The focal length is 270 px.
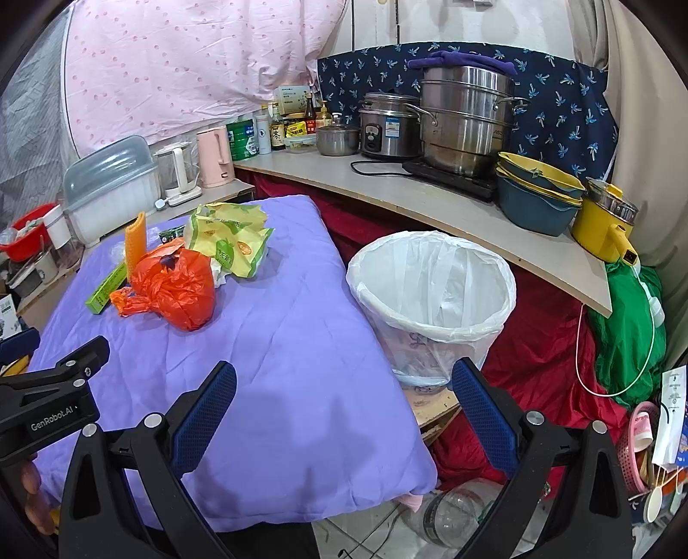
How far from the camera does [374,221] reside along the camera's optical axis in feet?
2.347

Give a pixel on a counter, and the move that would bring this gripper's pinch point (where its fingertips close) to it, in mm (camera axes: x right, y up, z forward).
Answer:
[430, 194], offset (211, 275, 488)

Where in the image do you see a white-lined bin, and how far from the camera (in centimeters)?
[430, 293], 51.9 centimeters

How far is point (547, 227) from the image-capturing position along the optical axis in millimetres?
462

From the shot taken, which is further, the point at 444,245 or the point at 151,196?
the point at 151,196

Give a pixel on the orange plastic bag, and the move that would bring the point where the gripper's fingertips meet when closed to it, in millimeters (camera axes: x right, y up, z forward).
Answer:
(176, 288), offset (-220, 37, 167)

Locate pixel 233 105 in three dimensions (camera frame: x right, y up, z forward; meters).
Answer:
(-0.530, 0.864, 0.950)

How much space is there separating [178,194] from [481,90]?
1024 millimetres

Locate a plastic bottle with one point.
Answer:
(447, 512)

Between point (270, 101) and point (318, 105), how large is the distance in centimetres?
25.7

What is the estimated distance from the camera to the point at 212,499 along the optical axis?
16.4 cm

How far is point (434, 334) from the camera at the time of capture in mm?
290

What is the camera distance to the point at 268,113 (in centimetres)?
110.0

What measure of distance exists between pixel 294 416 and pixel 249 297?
0.646 ft

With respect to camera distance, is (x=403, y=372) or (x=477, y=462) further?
(x=477, y=462)

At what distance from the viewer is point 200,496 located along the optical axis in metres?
0.163

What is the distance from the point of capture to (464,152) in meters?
0.580

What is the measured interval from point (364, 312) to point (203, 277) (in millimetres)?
223

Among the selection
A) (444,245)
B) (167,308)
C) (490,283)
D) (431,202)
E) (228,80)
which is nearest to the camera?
(167,308)

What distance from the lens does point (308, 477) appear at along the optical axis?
0.641ft

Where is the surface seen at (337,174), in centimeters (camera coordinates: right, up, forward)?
(-2.5, 33.9, 74.2)
